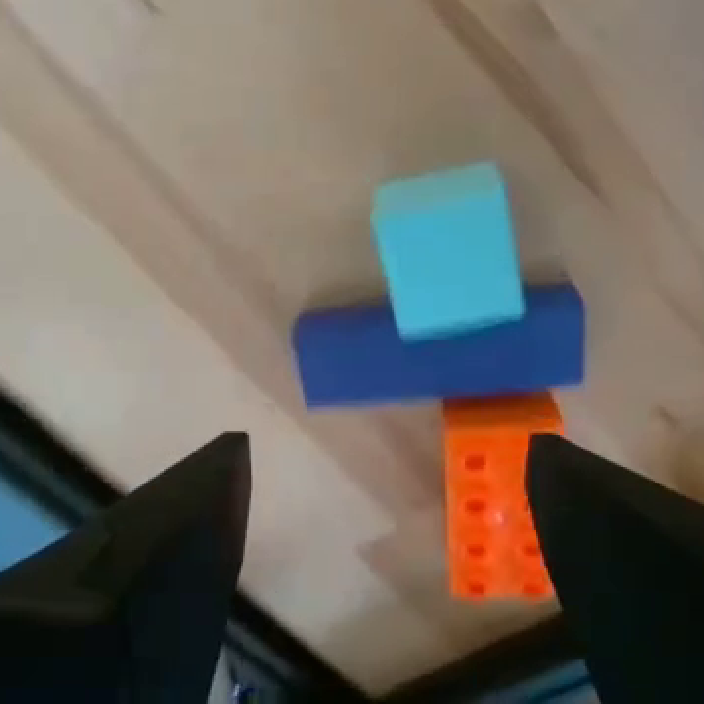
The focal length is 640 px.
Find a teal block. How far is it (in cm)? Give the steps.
Pixel: (441, 210)
Endpoints: (383, 265), (512, 239)
Apparent span = √((512 - 383)² + (265 - 239)²) = 132 px
Physical span ≈ 2.9 cm
Depth = focal length × physical span / apparent span = 640 × 2.9 / 132 = 14.1 cm
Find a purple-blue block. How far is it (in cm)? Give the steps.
Pixel: (362, 368)
Endpoints: (297, 364), (584, 333)
Apparent span = √((584 - 297)² + (364 - 333)²) = 289 px
Physical span ≈ 7.2 cm
Depth = focal length × physical span / apparent span = 640 × 7.2 / 289 = 15.9 cm
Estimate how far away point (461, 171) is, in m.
0.150
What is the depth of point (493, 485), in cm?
17.2
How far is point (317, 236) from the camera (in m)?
0.167
